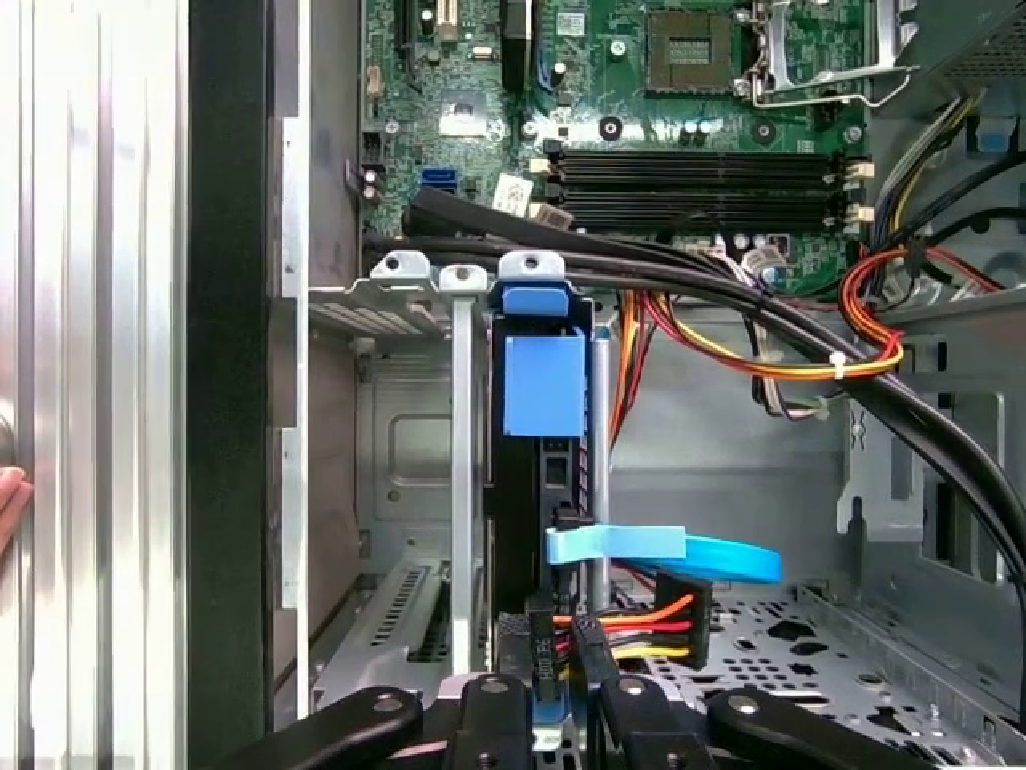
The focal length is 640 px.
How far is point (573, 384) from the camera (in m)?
0.17
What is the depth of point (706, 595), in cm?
17.1
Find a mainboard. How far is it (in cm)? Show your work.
Position in the image: (635, 79)
Opposite edges: (365, 89), (844, 157)
Span in pixels = √((844 − 365)² + (157 − 89)²) = 484 px
Physical span ≈ 22.8 cm
Distance from the camera = focal length × physical span ÷ span in pixels = 640 × 22.8 ÷ 484 = 30.1 cm
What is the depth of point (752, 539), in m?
0.32
